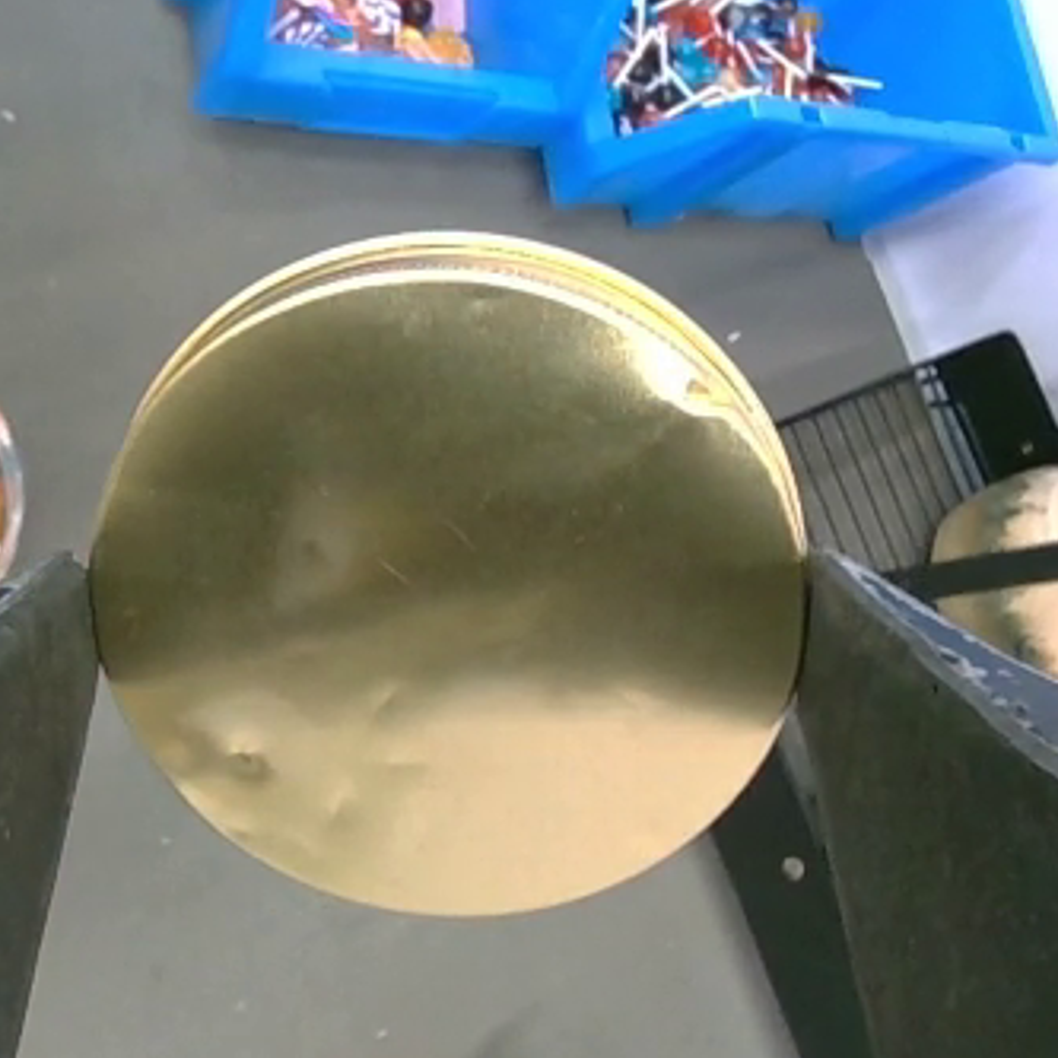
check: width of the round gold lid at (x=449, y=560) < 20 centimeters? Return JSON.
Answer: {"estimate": true}
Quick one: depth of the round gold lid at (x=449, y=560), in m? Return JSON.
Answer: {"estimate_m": 0.136}
